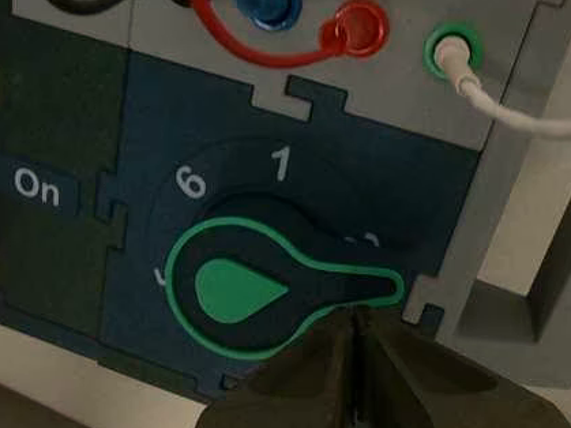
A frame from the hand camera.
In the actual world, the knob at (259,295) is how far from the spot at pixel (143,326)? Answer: Approx. 59 mm.
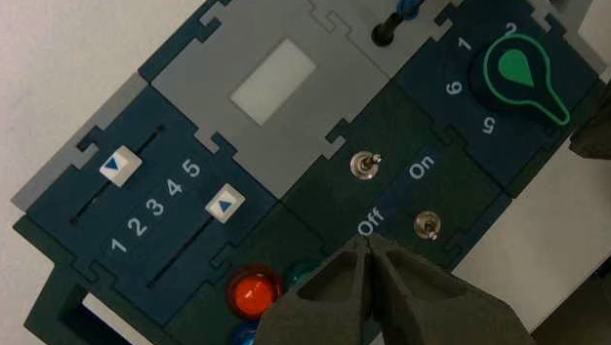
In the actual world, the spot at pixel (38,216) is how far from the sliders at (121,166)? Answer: Approx. 59 mm.
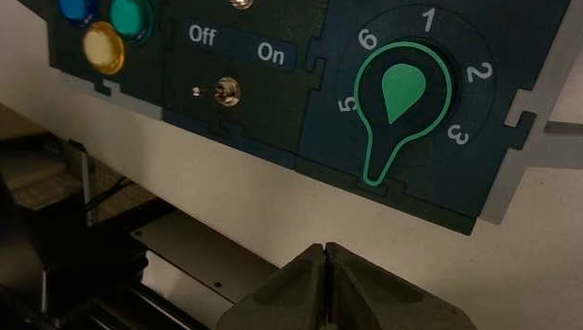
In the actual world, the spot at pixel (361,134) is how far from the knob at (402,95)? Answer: Approx. 38 mm.
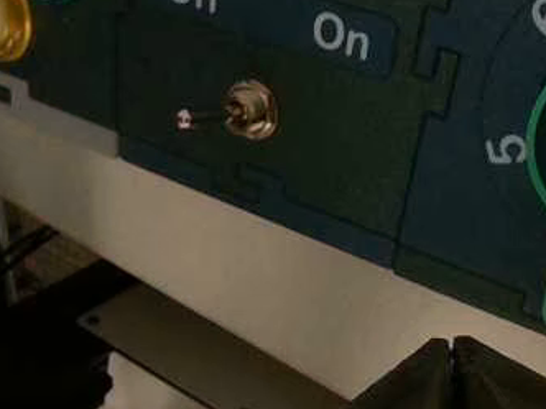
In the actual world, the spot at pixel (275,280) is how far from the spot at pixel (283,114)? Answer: Approx. 150 mm.
